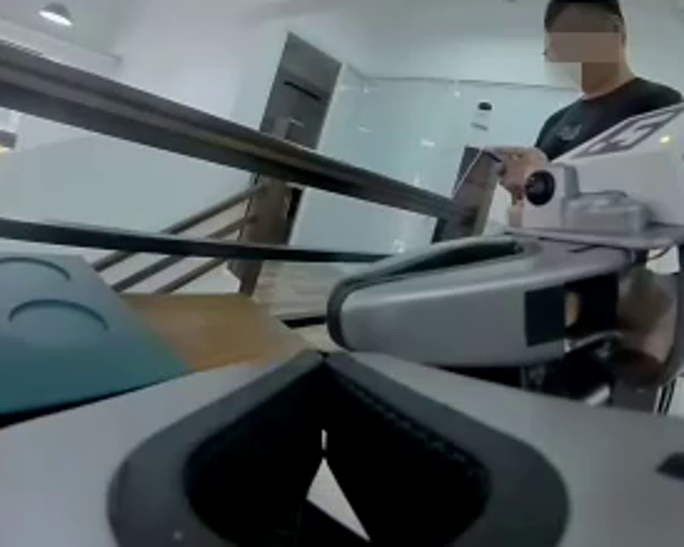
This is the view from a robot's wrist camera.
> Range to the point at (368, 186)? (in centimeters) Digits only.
91.8
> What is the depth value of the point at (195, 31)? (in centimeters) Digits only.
318.9
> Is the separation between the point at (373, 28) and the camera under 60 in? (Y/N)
N.
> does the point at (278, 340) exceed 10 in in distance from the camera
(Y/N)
Y.
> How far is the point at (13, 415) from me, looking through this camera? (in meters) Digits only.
0.171
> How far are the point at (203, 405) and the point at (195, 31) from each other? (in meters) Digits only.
4.263
